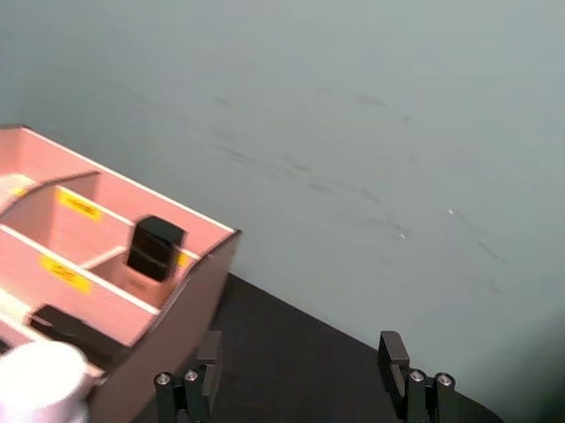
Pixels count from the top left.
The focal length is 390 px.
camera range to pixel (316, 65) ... 0.467 m.
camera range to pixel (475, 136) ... 0.433 m.
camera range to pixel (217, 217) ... 0.569 m.
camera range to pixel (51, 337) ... 0.291 m.
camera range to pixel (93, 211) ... 0.355 m.
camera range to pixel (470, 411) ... 0.480 m.
